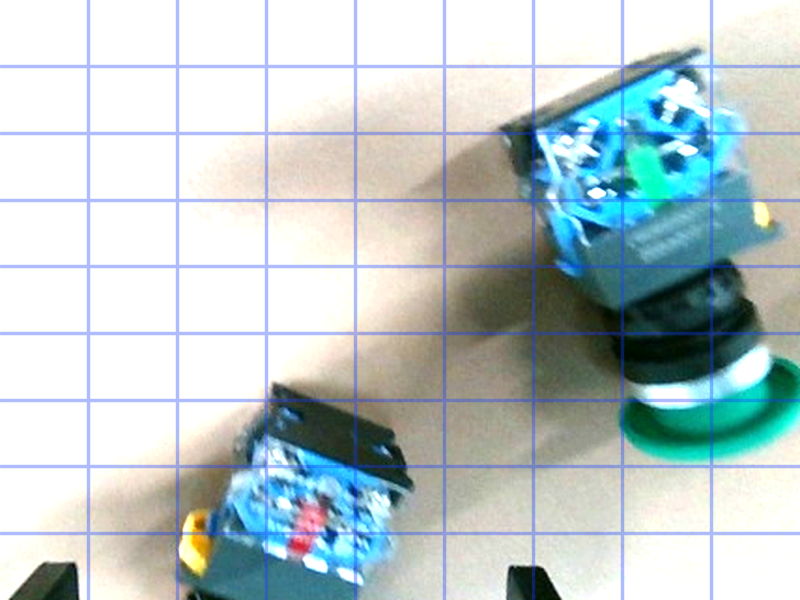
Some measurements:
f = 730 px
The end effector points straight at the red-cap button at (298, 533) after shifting 0.2 centimetres to the right and 1.7 centimetres up.
